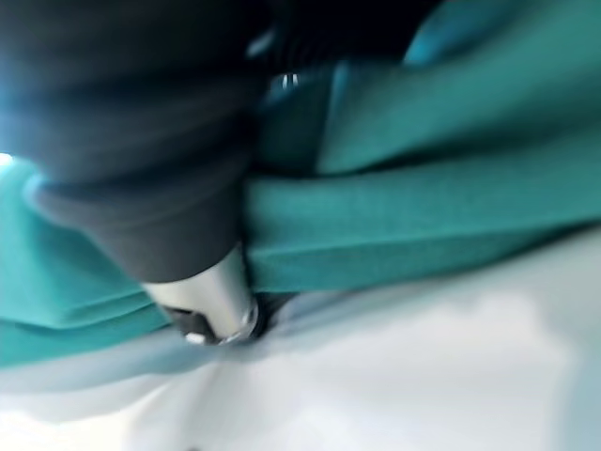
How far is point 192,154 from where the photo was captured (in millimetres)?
67

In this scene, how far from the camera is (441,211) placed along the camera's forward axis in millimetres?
80

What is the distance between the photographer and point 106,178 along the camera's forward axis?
6.3cm

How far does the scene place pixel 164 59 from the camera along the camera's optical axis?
0.168 feet

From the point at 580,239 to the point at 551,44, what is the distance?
0.067 meters

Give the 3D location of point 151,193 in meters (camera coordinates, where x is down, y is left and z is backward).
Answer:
(-0.010, 0.033, -0.066)

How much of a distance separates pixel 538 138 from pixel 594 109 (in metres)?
0.024

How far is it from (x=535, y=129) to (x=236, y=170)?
10.1cm

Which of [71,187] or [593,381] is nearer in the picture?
[71,187]

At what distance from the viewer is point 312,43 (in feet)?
0.277

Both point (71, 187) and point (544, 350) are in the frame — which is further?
point (544, 350)

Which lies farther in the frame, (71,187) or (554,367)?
(554,367)

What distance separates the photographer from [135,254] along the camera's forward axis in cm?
7.9

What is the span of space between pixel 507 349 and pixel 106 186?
0.142 metres

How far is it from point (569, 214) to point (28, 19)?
124 millimetres

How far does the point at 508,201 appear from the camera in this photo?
0.256ft

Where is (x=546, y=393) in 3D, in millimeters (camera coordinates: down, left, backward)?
(54, -87, -95)

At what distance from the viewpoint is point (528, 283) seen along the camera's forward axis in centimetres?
11.4

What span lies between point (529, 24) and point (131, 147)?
114 millimetres

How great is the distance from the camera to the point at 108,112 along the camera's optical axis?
0.051 m

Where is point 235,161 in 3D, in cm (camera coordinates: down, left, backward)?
(-2.0, 1.5, -7.4)
